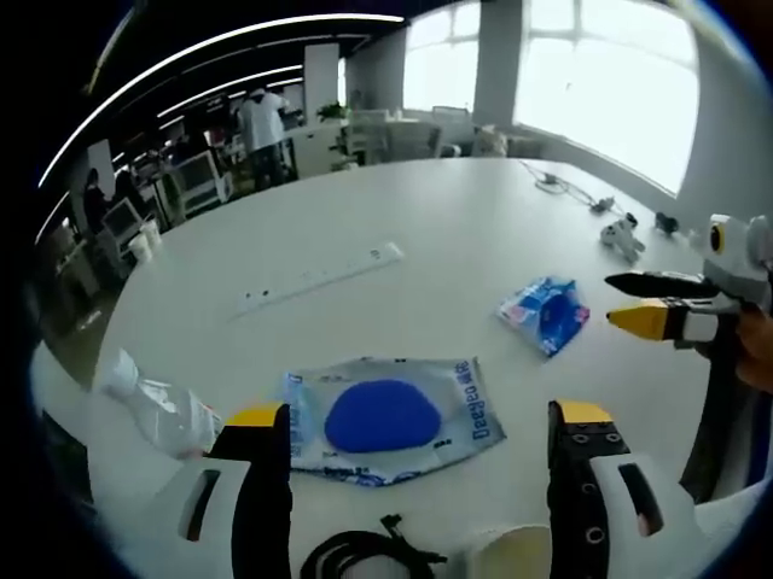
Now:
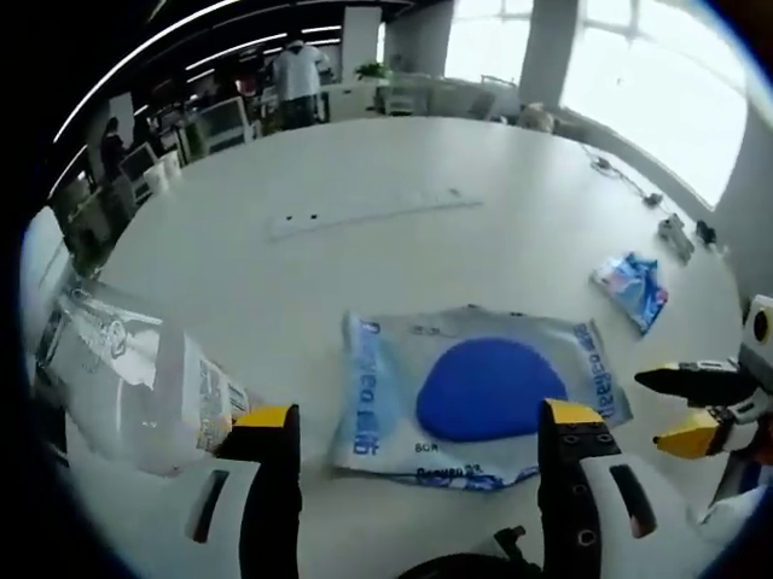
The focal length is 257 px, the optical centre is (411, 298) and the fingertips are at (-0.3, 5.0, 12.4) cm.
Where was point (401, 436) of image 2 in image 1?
[314, 446]
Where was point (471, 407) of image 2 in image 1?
[360, 428]
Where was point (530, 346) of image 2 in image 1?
[411, 384]
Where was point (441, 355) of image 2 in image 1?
[341, 394]
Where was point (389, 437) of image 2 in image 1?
[307, 446]
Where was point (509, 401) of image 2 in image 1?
[388, 424]
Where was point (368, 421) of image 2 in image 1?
[294, 437]
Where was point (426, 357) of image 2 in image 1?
[331, 396]
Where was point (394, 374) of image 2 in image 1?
[310, 408]
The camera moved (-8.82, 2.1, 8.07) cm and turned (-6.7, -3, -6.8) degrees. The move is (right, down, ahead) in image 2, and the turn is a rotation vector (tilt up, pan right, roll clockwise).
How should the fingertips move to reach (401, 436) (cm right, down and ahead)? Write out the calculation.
Match in image 1: (314, 446)
Lens distortion: too large to triangulate
Estimated depth ≈ 13.8 cm
Right of the camera ≈ -0.6 cm
Down from the camera ≈ 8.2 cm
From the fingertips = (right, down, depth) − fingertips = (-0.6, 8.2, 13.8) − (-0.3, 5.0, 12.4) = (-0.3, 3.2, 1.4) cm
Between the fingers? no
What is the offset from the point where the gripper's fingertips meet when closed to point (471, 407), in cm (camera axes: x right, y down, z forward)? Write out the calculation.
Match in image 1: (360, 428)
Lens distortion: too large to triangulate
Estimated depth ≈ 15.0 cm
Right of the camera ≈ 3.8 cm
Down from the camera ≈ 6.9 cm
From the fingertips = (right, down, depth) − fingertips = (3.8, 6.9, 15.0) − (-0.3, 5.0, 12.4) = (4.1, 1.9, 2.6) cm
Between the fingers? no
